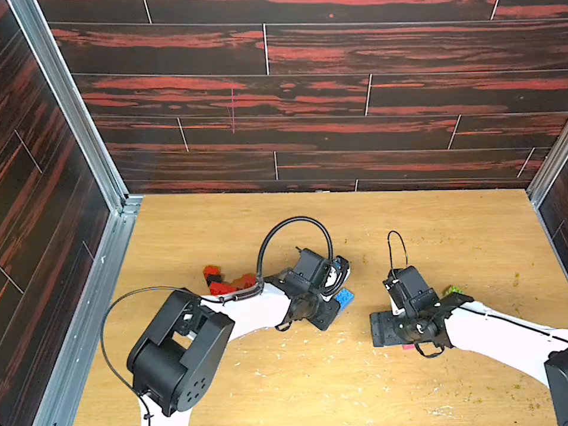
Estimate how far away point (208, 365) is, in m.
0.525
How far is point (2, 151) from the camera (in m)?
0.797
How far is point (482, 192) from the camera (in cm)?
125.1
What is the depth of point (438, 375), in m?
0.911
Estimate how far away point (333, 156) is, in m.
1.147
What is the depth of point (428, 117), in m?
1.041
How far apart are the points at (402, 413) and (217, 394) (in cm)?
37.3
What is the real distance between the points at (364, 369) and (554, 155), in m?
0.736
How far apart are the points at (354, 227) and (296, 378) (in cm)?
44.7
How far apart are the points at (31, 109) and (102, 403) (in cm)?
61.4
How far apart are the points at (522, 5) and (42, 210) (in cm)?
105.7
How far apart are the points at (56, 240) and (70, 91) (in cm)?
33.4
